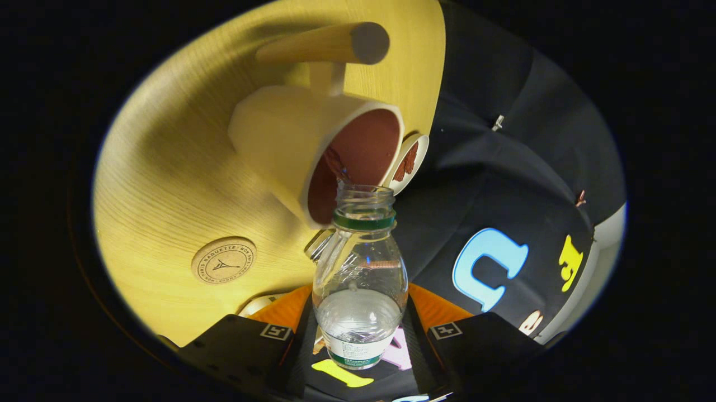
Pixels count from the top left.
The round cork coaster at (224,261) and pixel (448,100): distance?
106.7 cm.
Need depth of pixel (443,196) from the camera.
62.6 cm.
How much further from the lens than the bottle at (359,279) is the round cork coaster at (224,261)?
8.5 cm.
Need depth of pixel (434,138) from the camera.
74.7 cm.
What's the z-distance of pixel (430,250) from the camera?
55.0 cm.
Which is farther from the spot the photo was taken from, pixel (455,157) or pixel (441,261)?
Pixel (455,157).
